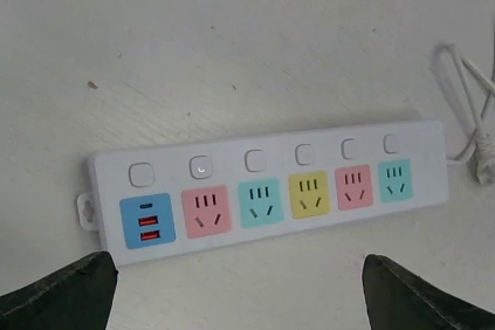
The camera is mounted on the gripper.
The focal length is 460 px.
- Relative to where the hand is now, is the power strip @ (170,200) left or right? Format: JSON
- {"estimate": "left"}
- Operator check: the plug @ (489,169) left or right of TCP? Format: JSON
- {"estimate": "right"}
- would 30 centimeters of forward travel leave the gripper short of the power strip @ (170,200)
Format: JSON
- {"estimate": false}
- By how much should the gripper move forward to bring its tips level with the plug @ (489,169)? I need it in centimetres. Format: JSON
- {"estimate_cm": 23.3}
